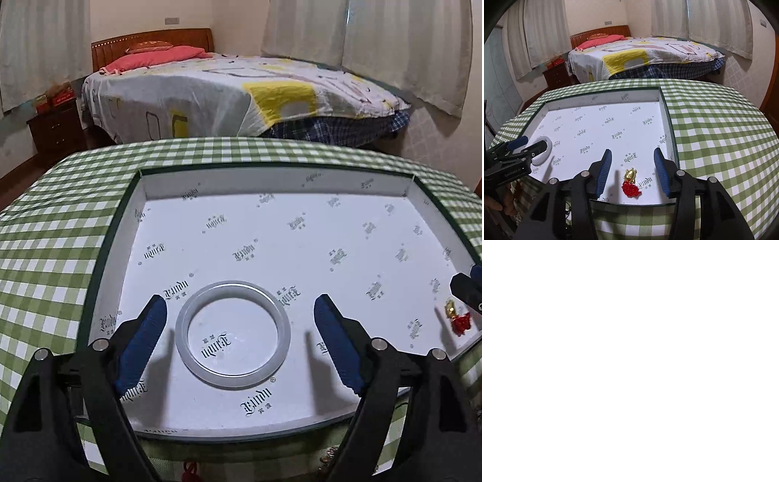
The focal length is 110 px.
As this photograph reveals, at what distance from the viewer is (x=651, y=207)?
10.3 centimetres

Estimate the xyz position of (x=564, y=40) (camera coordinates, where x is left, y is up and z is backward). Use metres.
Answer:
(1.307, 1.581, -1.399)

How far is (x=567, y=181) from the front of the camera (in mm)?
68

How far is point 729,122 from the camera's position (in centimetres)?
17.6

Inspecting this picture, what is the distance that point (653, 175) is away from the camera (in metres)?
0.13

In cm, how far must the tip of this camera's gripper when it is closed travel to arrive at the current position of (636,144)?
4.0

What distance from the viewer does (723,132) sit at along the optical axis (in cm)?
16.1

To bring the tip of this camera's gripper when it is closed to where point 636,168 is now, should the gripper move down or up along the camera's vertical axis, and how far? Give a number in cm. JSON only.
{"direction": "down", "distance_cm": 2.2}

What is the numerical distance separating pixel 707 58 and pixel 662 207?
3.674 ft

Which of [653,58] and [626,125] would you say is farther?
[653,58]

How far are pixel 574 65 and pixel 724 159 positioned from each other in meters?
1.61

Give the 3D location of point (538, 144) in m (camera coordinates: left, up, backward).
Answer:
(0.146, -0.033, -0.128)

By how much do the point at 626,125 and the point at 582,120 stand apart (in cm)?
10.1

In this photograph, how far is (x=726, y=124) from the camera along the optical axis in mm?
174

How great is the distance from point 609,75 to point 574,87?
16.0cm

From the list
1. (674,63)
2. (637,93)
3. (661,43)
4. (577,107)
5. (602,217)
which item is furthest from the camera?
(661,43)

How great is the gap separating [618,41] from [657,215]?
2115 millimetres

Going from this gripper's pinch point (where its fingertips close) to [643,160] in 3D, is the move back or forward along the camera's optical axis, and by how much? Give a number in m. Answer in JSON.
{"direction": "forward", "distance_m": 0.019}

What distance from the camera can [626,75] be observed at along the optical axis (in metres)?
0.46

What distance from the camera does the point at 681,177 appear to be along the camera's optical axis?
0.219 feet

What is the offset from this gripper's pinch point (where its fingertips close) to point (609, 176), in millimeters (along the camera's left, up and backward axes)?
(32, -33, -6)

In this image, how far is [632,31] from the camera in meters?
1.97

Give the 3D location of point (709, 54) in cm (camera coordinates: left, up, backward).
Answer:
(-73.4, 66.3, -75.1)

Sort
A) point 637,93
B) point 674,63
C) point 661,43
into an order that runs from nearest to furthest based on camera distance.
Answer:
point 637,93, point 674,63, point 661,43

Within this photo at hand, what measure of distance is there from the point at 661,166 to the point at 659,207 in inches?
2.45

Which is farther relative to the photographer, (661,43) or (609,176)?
(661,43)

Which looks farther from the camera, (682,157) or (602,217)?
(682,157)
